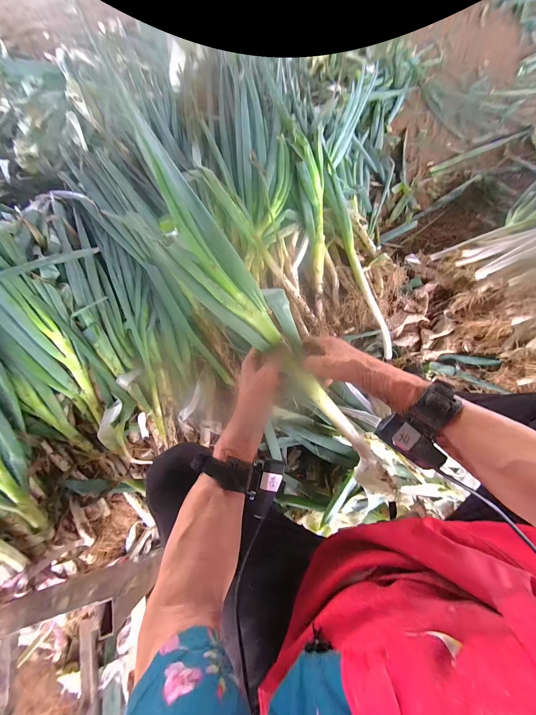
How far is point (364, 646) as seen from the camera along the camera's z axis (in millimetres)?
210

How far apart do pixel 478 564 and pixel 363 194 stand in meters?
1.16

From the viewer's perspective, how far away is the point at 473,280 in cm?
82.1

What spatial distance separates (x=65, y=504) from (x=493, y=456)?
838mm

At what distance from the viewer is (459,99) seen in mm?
1285

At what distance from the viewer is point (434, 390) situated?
0.910 ft

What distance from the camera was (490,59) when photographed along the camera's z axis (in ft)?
4.63

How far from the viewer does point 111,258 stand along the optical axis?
2.474 ft

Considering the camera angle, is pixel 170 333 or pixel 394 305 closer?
pixel 170 333

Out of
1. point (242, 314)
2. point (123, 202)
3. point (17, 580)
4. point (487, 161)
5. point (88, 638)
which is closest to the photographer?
point (242, 314)

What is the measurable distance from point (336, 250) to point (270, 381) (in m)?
0.68

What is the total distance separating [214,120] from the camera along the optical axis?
33.19 inches

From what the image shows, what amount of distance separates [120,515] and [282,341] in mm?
649

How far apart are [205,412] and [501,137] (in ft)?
6.28

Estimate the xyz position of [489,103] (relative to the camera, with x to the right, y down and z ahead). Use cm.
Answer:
(116.7, -133.9, 127.7)

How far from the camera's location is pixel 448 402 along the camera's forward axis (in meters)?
0.27

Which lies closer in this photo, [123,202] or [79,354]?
[79,354]

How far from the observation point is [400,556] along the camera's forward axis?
11.56 inches

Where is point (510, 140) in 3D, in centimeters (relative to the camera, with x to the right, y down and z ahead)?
(118.7, -106.1, 118.5)

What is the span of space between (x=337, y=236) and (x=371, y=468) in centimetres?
72.4

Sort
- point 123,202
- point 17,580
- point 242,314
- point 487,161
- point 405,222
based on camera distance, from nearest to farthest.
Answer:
point 242,314 → point 17,580 → point 123,202 → point 405,222 → point 487,161

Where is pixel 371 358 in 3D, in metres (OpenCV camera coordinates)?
(0.138, 0.001, 0.326)

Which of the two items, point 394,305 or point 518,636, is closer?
point 518,636
